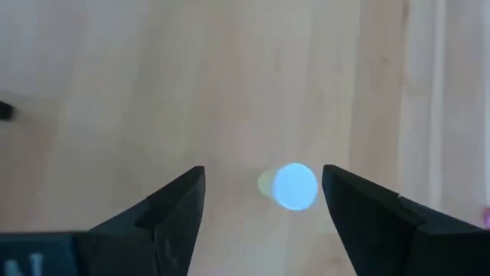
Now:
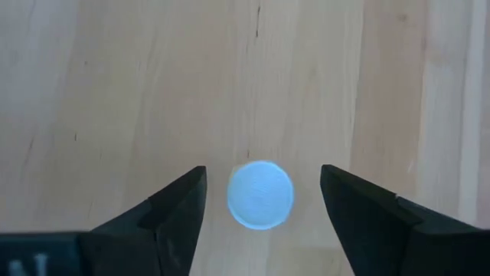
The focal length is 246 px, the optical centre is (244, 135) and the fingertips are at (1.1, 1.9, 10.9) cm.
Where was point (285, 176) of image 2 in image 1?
[312, 174]
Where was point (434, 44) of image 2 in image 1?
[408, 78]
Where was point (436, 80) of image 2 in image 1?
[410, 106]
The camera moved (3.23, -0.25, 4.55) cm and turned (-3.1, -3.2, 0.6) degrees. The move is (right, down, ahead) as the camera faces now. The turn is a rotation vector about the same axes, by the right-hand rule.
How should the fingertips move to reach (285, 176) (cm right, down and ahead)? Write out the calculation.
Match in image 1: (312, 174)
Lens distortion: small
Without the rotation = (312, 174) rotated by (3.1, 3.2, -0.6) degrees = (327, 160)
Shift in x = 327 - 285 = 42 px
Pixels from centre = 327 - 244 = 83 px
Depth = (focal length * move right - pixels from centre * move ahead) / shift = (246 * 3.23 - 83 * 4.55) / 42 = (794.58 - 377.65) / 42 = 416.93 / 42 = 9.9 cm
Right of the camera = (x - centre x) * depth / focal length = (285 - 244) * 9.9 / 246 = 1.7 cm
Down from the camera = (y - centre y) * depth / focal length = (176 - 135) * 9.9 / 246 = 1.7 cm
From the fingertips = (right, down, depth) - fingertips = (1.7, 1.7, 9.9) - (1.1, 1.9, 10.9) = (0.6, -0.2, -1.0) cm
Between the fingers? yes
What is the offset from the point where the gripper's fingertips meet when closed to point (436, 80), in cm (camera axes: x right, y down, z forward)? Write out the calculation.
Match in image 1: (410, 106)
Lens distortion: small
Without the rotation = (410, 106) rotated by (3.1, 3.2, -0.6) degrees = (432, 89)
Shift in y = 89 - 80 = 9 px, too small to triangulate
Depth ~ 17.2 cm
Right of the camera ~ 13.7 cm
Down from the camera ~ -3.9 cm
From the fingertips = (right, down, depth) - fingertips = (13.7, -3.9, 17.2) - (1.1, 1.9, 10.9) = (12.6, -5.8, 6.3) cm
Between the fingers? no
